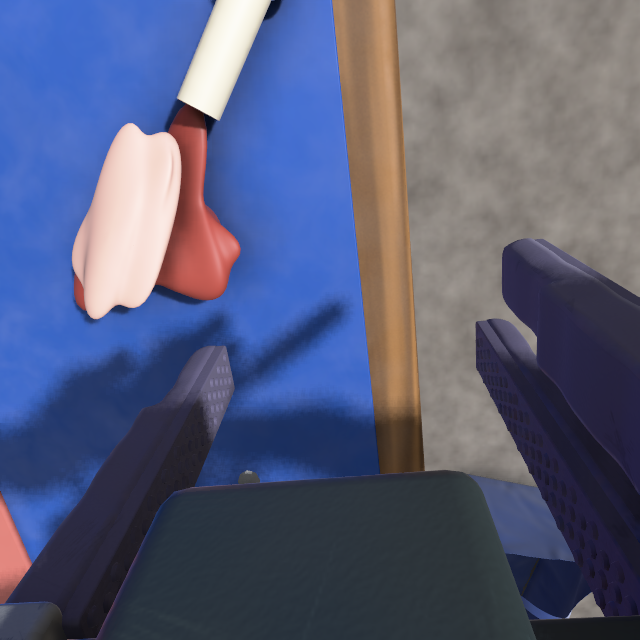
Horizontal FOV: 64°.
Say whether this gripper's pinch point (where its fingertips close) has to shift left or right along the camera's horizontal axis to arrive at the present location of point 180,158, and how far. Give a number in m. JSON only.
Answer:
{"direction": "left", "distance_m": 0.097}

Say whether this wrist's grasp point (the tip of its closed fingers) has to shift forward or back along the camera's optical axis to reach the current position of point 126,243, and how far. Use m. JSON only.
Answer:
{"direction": "forward", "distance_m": 0.151}

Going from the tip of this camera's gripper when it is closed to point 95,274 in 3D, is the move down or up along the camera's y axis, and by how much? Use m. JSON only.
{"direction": "up", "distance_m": 0.041}

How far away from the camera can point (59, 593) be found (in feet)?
0.26

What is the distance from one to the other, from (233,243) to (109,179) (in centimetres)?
8.5

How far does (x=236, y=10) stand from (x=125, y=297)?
7.21 inches

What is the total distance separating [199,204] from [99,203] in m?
0.06

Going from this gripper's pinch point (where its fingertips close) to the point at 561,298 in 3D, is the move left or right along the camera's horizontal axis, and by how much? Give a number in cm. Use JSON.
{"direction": "right", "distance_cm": 3.4}

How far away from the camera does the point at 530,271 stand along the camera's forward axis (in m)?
0.12

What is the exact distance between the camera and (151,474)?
0.352 feet

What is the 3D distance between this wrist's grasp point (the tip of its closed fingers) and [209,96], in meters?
0.21

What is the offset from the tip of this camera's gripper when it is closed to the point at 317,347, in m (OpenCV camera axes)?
(-0.012, 0.010, 0.234)

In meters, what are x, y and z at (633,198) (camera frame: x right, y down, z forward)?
(0.664, -0.257, 1.078)

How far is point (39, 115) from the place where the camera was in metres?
0.35

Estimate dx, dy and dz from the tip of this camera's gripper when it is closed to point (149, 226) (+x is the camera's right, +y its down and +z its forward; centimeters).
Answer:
(-11.7, -7.0, 15.1)

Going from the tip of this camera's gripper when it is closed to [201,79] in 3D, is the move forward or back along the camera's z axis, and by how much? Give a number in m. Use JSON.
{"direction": "forward", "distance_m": 0.129}

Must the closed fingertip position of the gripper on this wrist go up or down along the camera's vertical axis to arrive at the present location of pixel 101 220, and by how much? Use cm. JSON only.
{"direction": "up", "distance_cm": 7.4}

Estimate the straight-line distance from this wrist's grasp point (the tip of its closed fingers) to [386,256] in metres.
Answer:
0.22

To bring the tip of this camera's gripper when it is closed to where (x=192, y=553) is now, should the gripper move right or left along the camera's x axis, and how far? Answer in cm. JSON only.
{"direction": "left", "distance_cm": 2.1}

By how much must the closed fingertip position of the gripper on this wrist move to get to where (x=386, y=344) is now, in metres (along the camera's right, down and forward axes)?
(0.042, 0.007, 0.234)
